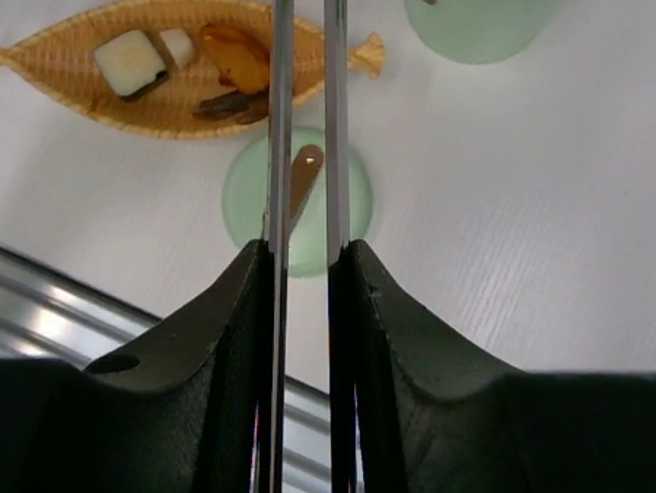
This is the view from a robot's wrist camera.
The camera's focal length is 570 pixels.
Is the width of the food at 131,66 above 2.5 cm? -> Yes
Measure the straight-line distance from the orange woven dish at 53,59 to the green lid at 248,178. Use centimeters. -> 17.1
